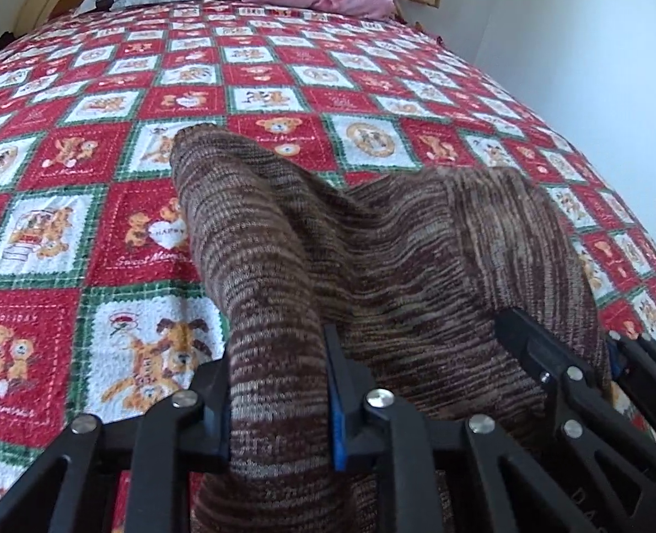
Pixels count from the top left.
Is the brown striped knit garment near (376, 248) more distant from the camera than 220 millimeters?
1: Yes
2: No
2
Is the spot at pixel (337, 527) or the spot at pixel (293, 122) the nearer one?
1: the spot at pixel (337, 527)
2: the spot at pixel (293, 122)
1
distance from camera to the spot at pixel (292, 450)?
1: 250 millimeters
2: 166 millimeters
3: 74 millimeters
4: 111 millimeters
3
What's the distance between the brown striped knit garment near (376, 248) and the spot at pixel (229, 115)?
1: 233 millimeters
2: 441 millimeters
1
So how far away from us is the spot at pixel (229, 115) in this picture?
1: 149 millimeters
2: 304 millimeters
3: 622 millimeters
2
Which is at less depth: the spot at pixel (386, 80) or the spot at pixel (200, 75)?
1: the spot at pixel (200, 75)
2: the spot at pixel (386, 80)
1
